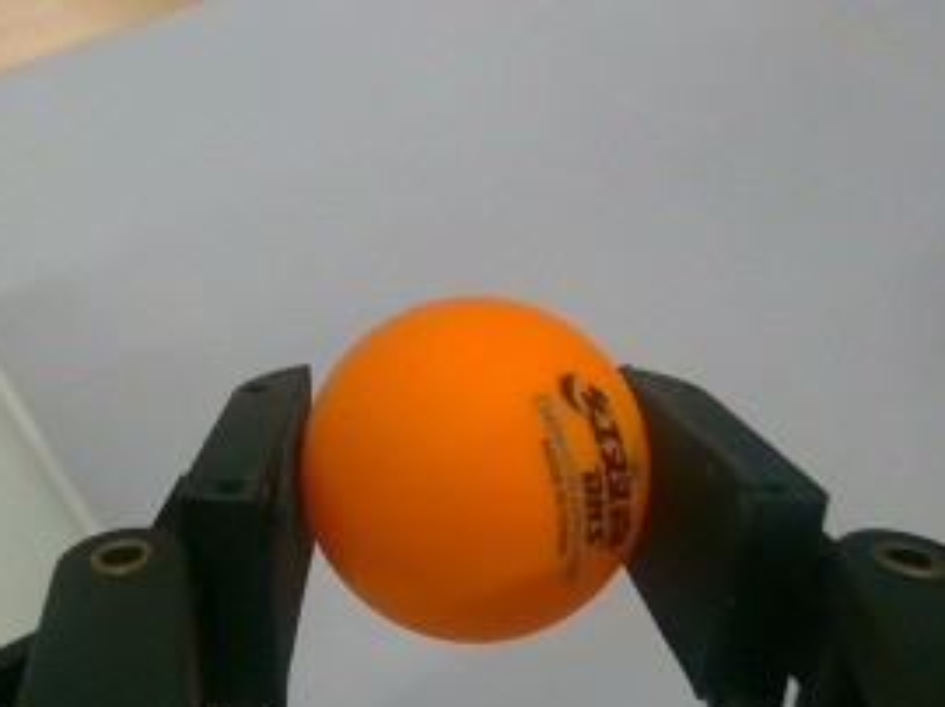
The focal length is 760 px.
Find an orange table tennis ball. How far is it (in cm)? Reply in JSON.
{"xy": [474, 442], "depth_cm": 8.3}
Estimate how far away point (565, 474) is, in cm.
8.3
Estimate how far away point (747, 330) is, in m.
0.30
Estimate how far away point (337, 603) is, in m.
0.23
